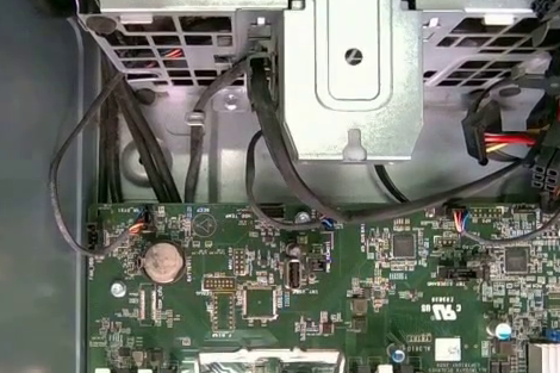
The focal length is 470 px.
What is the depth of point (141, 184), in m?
0.259
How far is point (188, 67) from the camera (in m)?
0.222
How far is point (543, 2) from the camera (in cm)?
15.7
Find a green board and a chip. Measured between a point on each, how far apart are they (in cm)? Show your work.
Green board: at (386, 288), depth ≈ 24.1 cm
Chip: at (404, 243), depth ≈ 24.1 cm
Difference in the image plane ≈ 2.5 cm
Depth difference = 24.1 − 24.1 = 0.0 cm
Total distance = √(difference in the image plane² + depth difference²) = √(2.5² + 0.0²) = 2.5 cm
